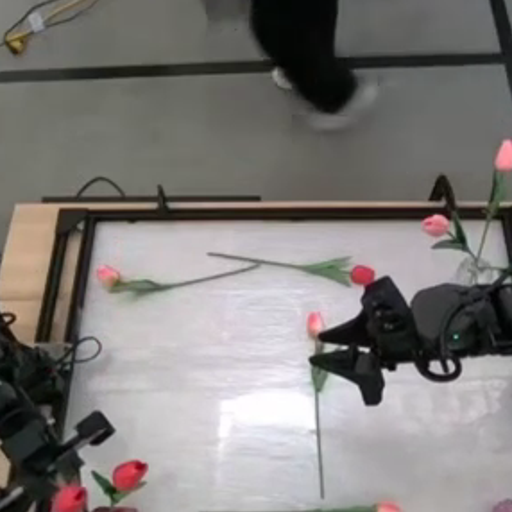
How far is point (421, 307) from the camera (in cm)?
60.3
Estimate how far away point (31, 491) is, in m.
0.708
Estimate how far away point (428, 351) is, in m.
0.669
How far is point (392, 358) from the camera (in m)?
0.689
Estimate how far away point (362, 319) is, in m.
0.745
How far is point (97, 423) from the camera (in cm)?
74.6
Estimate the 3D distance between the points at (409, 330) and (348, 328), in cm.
10.9
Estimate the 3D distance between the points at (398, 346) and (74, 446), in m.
0.446
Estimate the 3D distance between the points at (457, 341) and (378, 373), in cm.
9.3
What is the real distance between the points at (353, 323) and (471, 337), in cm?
17.6
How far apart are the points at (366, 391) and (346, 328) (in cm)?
13.2
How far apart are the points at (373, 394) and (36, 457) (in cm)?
43.5
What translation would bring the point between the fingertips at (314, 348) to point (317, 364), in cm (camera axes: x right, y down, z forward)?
0.3, 1.7, -3.2
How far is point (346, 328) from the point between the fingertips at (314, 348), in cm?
5.1
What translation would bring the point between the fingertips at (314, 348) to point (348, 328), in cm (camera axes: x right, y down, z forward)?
4.5, -2.5, 0.9
